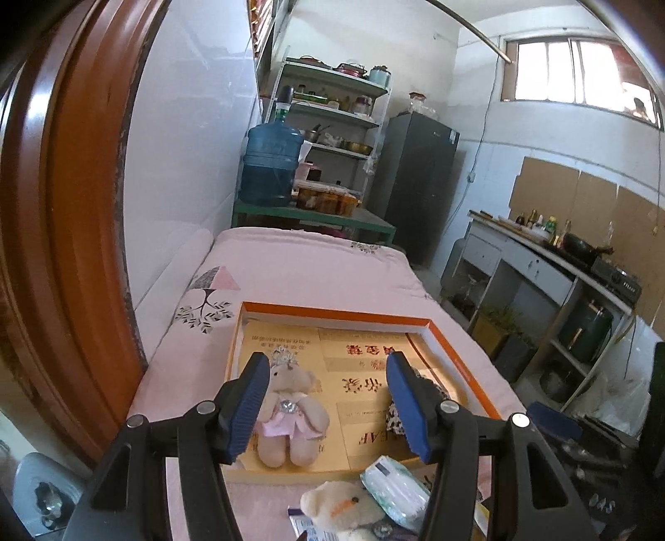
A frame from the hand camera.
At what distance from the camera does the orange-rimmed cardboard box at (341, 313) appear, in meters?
0.362 m.
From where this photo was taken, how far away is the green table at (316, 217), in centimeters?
115.6 cm.
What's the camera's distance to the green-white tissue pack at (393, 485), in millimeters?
120 mm.
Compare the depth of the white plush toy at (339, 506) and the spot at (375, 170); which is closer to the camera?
The white plush toy at (339, 506).
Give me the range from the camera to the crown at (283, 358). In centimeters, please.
24.2 cm.
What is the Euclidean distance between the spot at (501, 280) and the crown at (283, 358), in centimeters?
150.7 cm.
